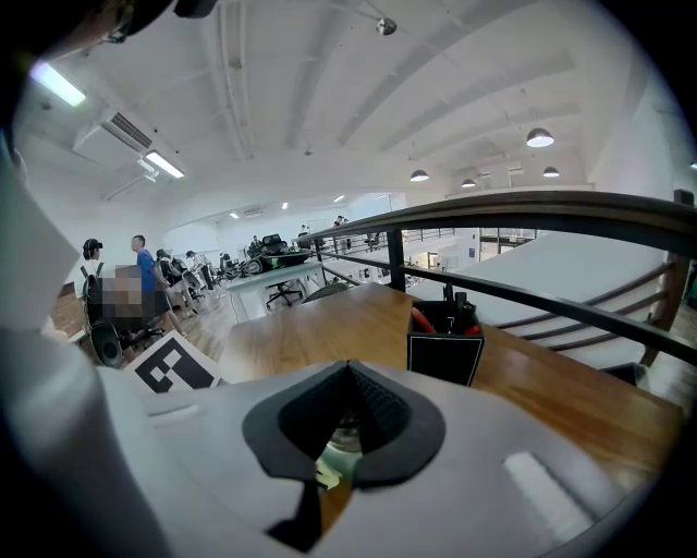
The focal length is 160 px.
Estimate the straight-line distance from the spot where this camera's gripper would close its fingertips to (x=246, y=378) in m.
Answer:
0.319

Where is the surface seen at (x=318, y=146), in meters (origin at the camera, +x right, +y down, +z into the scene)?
(-0.762, -3.578, 3.707)

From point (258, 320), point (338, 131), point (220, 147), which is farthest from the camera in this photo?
point (338, 131)

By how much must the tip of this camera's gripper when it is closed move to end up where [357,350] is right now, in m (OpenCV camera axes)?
(0.031, 0.102, 0.235)

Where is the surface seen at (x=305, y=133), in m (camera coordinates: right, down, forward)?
(-0.983, -3.465, 3.099)

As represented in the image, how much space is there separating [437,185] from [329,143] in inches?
151.67

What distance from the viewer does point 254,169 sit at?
3.532 metres

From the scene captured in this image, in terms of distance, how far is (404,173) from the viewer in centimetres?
459.5

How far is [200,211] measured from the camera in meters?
3.424

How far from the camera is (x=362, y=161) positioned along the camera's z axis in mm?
4253

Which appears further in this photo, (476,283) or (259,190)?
(259,190)

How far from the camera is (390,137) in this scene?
3.530 metres

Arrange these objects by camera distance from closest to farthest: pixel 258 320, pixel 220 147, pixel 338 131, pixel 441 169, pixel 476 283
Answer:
1. pixel 476 283
2. pixel 258 320
3. pixel 220 147
4. pixel 338 131
5. pixel 441 169

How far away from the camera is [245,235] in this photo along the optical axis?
15.512 ft

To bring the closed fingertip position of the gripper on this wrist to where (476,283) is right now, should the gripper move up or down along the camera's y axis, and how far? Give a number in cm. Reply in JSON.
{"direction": "up", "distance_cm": 3.9}

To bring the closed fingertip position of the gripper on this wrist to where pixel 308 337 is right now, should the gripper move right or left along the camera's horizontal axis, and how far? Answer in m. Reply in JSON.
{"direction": "left", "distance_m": 0.095}

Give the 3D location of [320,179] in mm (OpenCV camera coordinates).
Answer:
(-735, -2815, 4196)

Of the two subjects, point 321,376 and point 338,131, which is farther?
point 338,131

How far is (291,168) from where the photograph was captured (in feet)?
12.629

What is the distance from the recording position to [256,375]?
29.9 centimetres

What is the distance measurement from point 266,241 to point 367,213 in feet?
12.242

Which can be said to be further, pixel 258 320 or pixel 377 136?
pixel 377 136

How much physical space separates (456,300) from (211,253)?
6393mm

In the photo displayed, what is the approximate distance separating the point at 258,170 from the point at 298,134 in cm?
140.8

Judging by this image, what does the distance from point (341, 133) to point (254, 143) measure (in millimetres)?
2129

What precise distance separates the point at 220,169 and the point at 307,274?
14.578ft

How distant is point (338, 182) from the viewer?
14.284 feet
